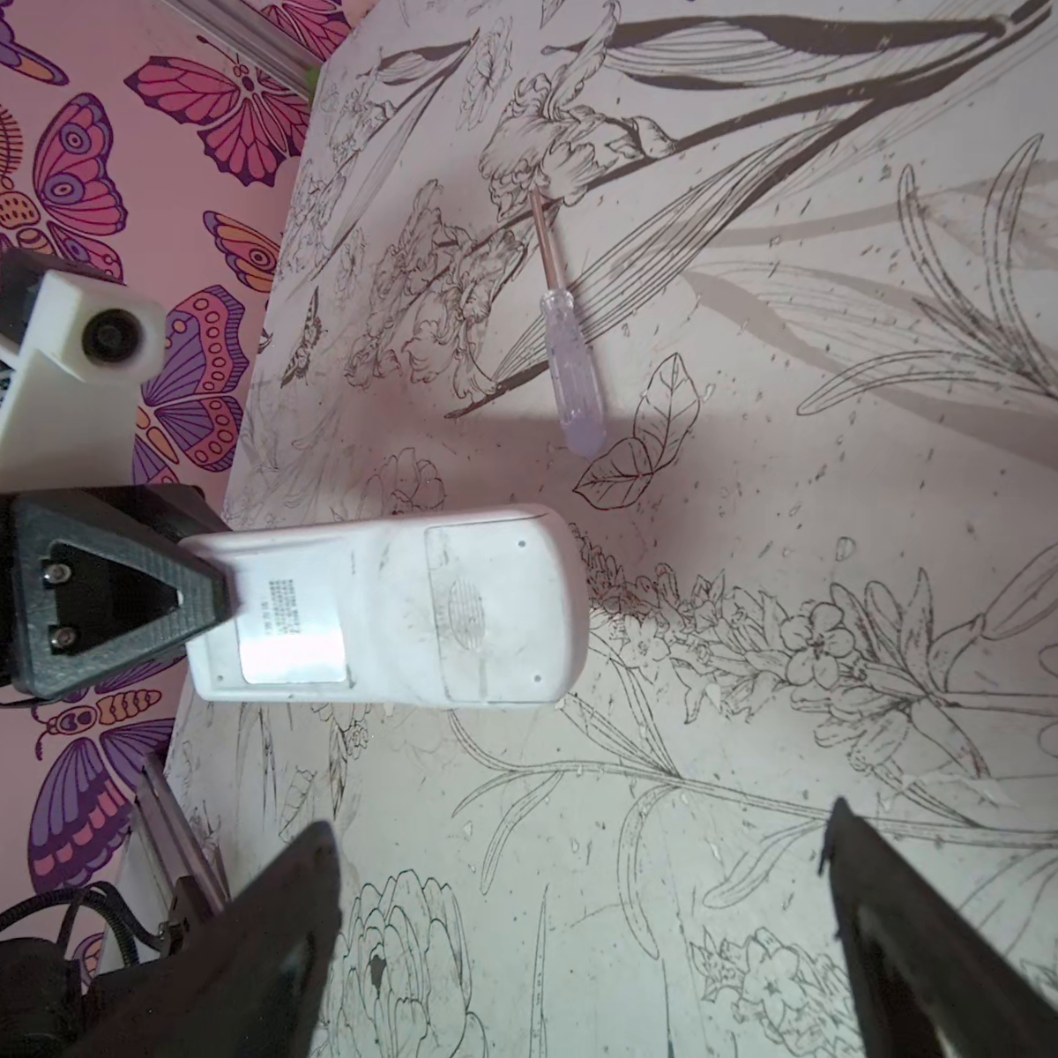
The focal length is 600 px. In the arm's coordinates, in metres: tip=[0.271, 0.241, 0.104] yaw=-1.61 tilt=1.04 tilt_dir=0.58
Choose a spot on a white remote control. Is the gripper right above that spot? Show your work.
White remote control: pixel (391, 614)
Spot straight below the gripper: (828, 798)
Offset right in the picture ≈ -0.092 m
Offset up in the picture ≈ 0.048 m
Picture right, in the arm's axes = (cos(yaw), sin(yaw)) = (cos(-1.61), sin(-1.61)) = (-0.039, -0.999)
Picture up, in the arm's axes = (-sin(yaw), cos(yaw)) = (0.999, -0.039)
Move = offset right × picture right + offset up × picture up = -0.092 × (-0.039, -0.999) + 0.048 × (0.999, -0.039) = (0.052, 0.090) m
Target = tip + move = (0.271, 0.241) + (0.052, 0.090) = (0.323, 0.331) m
Distance to move = √(0.052² + 0.090²) = 0.104 m
Lined up (within 0.02 m)? 0.104 ≥ 0.02, so no
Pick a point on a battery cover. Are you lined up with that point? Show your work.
Battery cover: pixel (491, 614)
Spot straight below the gripper: (828, 798)
Offset right in the picture ≈ -0.062 m
Offset up in the picture ≈ 0.046 m
Picture right, in the arm's axes = (cos(yaw), sin(yaw)) = (cos(-1.61), sin(-1.61)) = (-0.039, -0.999)
Picture up, in the arm's axes = (-sin(yaw), cos(yaw)) = (0.999, -0.039)
Move = offset right × picture right + offset up × picture up = -0.062 × (-0.039, -0.999) + 0.046 × (0.999, -0.039) = (0.048, 0.060) m
Target = tip + move = (0.271, 0.241) + (0.048, 0.060) = (0.319, 0.301) m
Distance to move = √(0.048² + 0.060²) = 0.077 m
Lined up (within 0.02 m)? 0.077 ≥ 0.02, so no
